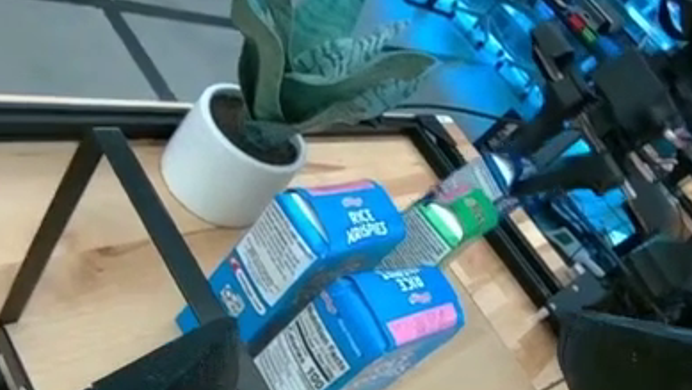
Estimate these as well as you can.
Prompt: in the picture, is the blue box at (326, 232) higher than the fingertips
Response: yes

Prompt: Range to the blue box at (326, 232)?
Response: about 10.5 inches

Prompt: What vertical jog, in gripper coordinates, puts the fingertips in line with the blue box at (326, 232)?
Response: down 1.3 inches

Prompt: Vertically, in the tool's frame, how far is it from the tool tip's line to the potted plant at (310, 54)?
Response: up 1.6 inches

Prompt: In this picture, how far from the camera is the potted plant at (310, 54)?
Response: about 16.8 inches

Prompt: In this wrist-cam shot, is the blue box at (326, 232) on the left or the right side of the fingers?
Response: left

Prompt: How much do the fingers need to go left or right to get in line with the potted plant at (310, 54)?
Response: left 1.5 inches

